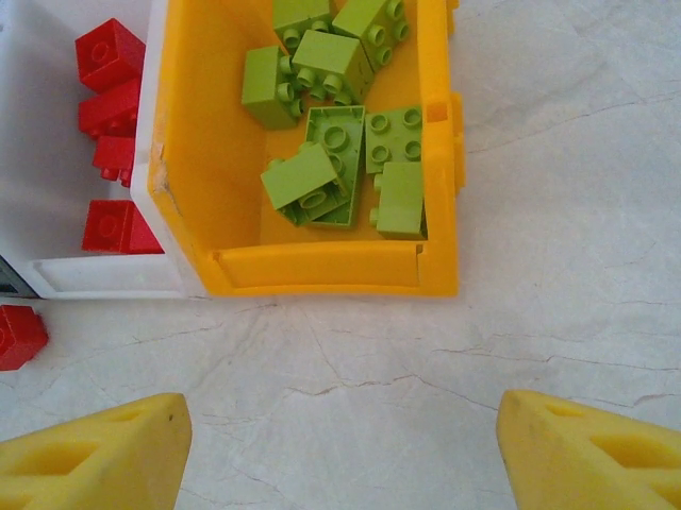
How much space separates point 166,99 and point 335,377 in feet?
0.495

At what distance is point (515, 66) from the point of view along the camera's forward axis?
0.208m

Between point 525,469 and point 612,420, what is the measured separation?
0.75 inches

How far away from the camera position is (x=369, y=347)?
8.24 inches

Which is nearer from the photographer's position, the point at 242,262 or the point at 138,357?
the point at 242,262

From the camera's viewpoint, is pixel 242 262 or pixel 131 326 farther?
pixel 131 326

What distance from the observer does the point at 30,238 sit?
0.231 m

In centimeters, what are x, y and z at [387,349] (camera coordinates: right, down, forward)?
(2.6, 4.6, 20.6)

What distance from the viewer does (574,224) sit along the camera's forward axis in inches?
7.36

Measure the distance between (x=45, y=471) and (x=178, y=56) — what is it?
0.536 ft

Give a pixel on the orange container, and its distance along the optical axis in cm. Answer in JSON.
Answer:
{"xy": [320, 267], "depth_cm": 18.2}

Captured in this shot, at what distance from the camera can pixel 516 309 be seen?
0.189m

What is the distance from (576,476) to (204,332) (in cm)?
21.3

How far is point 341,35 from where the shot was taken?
205 mm

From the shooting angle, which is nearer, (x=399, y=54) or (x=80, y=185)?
(x=399, y=54)

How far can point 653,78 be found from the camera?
0.610 ft

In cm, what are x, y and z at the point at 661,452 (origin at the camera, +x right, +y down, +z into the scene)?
(5.2, 3.1, 6.6)

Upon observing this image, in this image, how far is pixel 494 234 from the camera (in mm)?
198
